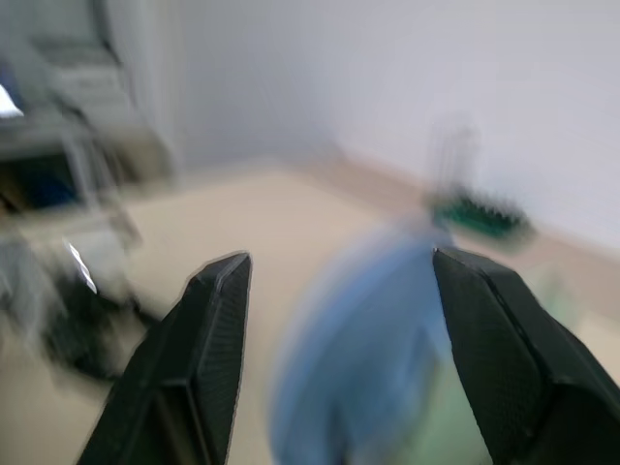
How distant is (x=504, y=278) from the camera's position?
7.4 cm

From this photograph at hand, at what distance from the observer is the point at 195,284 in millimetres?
76

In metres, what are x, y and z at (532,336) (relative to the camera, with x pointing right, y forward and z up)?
(0.038, 0.063, -0.017)

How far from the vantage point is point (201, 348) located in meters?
0.062

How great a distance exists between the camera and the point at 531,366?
0.200ft

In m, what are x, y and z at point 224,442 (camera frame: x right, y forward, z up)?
(-0.015, 0.072, -0.040)

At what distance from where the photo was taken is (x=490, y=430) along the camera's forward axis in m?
0.071

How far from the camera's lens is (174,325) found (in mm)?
66

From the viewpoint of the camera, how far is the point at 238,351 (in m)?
0.084

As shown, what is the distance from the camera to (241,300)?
0.090 meters

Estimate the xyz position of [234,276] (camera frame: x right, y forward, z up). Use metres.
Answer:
(-0.015, 0.084, -0.010)

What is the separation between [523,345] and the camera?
6.3cm
